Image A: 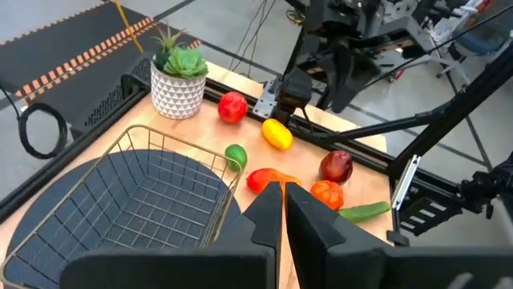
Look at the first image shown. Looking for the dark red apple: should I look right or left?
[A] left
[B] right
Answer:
B
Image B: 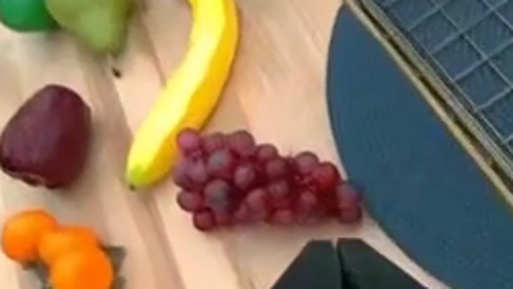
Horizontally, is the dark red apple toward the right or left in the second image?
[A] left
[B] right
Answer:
A
